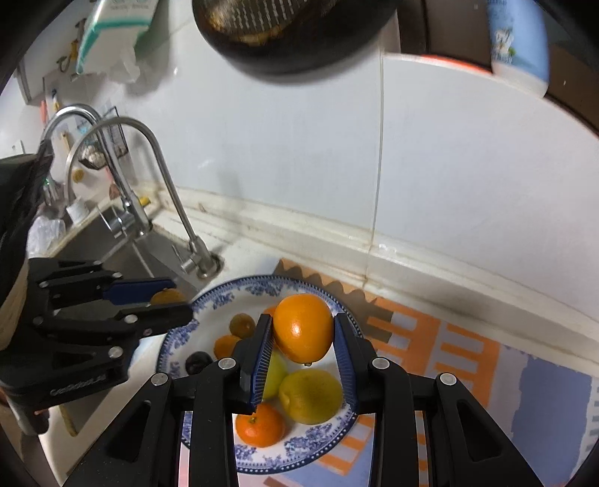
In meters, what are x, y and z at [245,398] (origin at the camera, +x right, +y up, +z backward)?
(-0.021, -0.052, -0.072)

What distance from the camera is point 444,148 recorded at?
0.15 metres

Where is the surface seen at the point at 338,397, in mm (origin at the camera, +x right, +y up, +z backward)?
(26, -103, -148)

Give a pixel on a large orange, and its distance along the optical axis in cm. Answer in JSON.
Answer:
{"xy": [303, 328], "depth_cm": 10.8}

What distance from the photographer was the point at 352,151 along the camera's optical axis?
0.20 m

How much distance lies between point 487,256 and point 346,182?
167mm

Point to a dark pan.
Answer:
(292, 33)

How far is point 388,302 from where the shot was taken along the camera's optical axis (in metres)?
0.24

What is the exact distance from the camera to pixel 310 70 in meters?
0.15

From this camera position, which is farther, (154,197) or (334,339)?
(154,197)

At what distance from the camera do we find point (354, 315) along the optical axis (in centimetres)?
23.6

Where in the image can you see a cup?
(518, 45)

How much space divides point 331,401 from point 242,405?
0.10m

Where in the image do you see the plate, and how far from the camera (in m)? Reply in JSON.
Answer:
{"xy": [210, 304], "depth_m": 0.254}

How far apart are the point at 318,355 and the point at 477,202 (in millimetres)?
182

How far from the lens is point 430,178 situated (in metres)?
0.17

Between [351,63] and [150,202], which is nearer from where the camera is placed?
[351,63]

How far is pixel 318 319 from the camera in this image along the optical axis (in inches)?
4.43

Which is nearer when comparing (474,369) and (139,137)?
(474,369)

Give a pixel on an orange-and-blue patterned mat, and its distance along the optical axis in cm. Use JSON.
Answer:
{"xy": [467, 355], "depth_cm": 18.0}

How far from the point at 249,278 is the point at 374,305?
0.491 feet

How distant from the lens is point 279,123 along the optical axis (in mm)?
215
